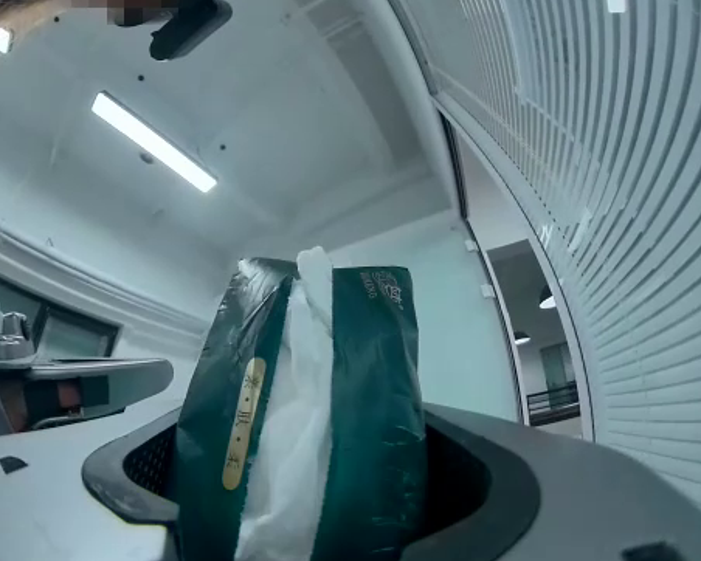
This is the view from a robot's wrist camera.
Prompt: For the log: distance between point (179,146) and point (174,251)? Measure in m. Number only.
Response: 1.59

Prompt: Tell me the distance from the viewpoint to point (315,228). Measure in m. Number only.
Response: 2.56

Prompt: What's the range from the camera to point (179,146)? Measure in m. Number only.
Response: 1.30

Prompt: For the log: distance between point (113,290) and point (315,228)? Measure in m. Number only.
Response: 2.17

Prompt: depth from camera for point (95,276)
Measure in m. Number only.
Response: 1.30

